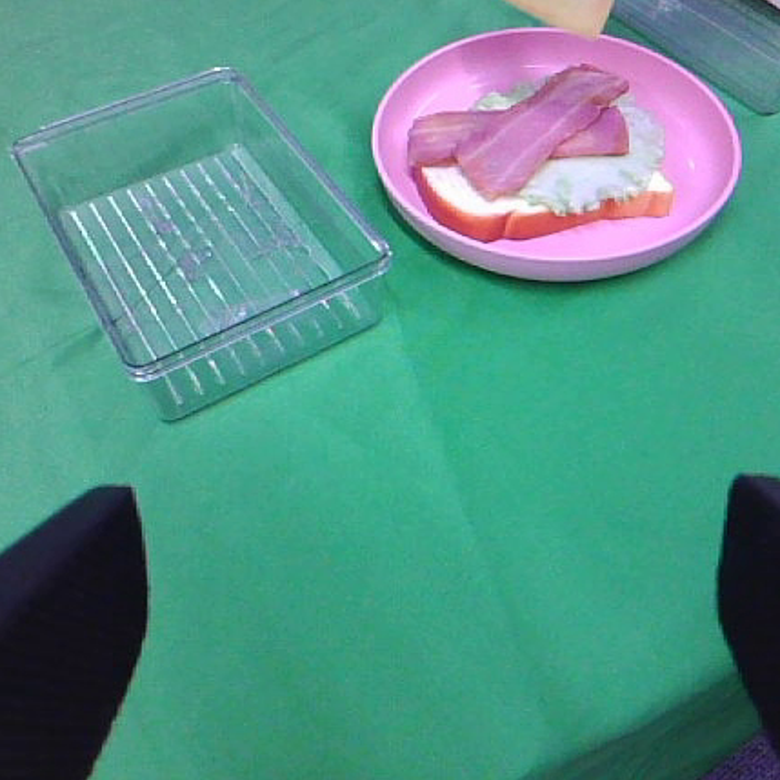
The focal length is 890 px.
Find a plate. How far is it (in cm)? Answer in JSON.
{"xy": [475, 66], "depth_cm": 58.1}
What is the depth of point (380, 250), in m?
0.436
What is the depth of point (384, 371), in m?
0.446
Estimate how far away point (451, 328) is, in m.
0.465
